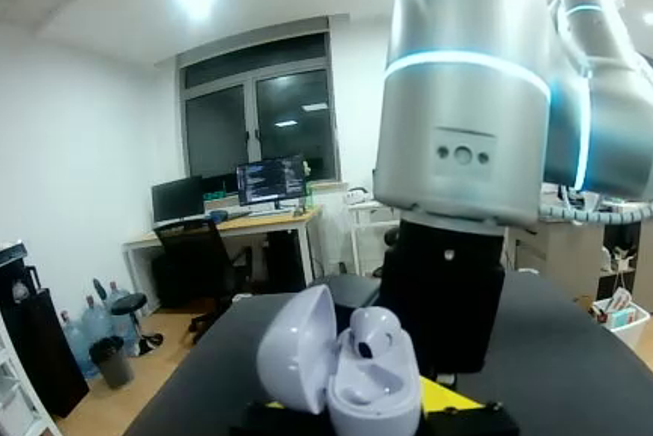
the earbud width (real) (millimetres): 16
